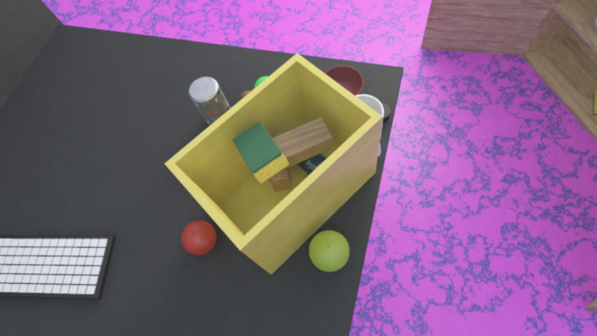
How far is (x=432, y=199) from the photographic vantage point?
1.431 m

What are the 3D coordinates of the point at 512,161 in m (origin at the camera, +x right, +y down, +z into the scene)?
(0.831, -0.025, 1.450)

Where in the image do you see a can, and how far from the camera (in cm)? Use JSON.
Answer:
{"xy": [208, 99], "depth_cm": 78.0}

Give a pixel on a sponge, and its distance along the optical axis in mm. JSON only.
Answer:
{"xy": [260, 152], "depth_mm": 626}

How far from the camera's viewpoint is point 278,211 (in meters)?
0.548

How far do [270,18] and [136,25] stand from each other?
76.0 centimetres

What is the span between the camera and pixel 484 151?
1.483 m

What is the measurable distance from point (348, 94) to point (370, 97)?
150 mm

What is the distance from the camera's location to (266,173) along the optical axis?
62.6cm

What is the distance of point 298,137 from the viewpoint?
69.4cm

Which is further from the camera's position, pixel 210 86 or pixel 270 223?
pixel 210 86

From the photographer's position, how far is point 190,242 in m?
0.717

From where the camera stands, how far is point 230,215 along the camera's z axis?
2.592ft

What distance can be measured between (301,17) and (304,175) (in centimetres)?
136.6

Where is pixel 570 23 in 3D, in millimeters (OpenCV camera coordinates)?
(982, -521, 1345)

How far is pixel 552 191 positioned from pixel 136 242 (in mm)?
1414

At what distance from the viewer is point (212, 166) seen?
2.263 feet

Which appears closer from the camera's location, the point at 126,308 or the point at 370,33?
the point at 126,308

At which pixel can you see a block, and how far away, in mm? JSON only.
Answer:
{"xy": [304, 142], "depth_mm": 689}

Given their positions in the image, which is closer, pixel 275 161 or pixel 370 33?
pixel 275 161
